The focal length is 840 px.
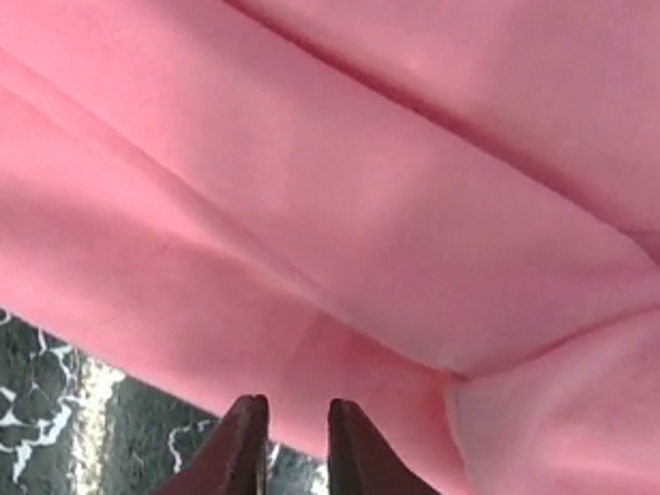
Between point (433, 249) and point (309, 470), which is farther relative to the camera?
point (309, 470)

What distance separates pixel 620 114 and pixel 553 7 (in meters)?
0.021

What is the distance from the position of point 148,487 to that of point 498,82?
13.9 centimetres

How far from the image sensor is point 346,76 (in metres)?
0.140

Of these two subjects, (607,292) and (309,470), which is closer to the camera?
(607,292)

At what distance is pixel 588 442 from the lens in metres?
0.143

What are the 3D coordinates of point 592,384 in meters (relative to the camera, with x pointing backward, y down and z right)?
(-0.142, 0.023, 0.044)

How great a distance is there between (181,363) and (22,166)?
0.049 m

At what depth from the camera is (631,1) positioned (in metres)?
0.126

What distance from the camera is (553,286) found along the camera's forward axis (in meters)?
0.146

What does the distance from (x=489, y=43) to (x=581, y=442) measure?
0.068 m

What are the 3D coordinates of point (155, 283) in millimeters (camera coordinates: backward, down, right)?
(-163, 7, -34)

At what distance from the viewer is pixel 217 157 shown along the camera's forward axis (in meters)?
0.146

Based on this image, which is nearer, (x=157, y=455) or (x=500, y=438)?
(x=500, y=438)

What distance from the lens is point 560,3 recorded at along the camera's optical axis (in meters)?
0.128

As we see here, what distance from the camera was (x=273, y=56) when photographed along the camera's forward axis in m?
0.139

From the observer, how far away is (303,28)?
138mm

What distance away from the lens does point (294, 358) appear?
0.539 ft

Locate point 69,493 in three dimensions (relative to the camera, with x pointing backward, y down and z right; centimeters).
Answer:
(-22.0, 6.6, -7.0)

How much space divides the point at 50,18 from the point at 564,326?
0.101 meters

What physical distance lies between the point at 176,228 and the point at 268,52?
0.040 metres
